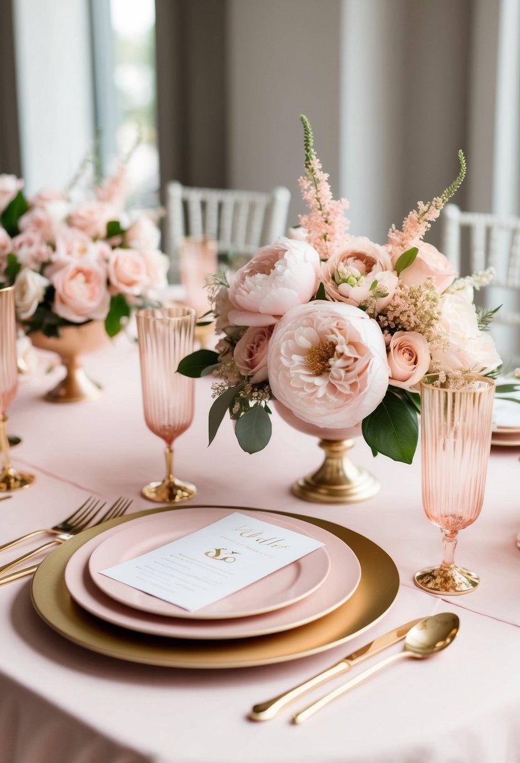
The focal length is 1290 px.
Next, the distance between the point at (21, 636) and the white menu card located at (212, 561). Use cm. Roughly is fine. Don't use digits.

Nineteen centimetres.

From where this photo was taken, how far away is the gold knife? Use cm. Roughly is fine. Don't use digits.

One hundred eight centimetres.

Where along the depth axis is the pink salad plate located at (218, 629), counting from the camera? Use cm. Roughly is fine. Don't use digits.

One hundred twelve centimetres.

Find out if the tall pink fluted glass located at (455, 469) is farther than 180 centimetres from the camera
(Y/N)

N.

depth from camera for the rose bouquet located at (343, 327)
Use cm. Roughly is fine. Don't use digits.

One hundred twenty-five centimetres.

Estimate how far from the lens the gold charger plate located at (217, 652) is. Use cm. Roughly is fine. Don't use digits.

One hundred ten centimetres.

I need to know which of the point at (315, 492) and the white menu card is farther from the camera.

The point at (315, 492).

